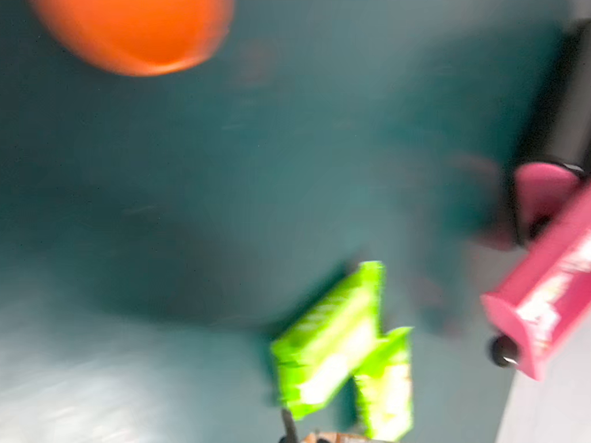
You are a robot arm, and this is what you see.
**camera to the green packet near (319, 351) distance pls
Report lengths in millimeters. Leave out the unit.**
197

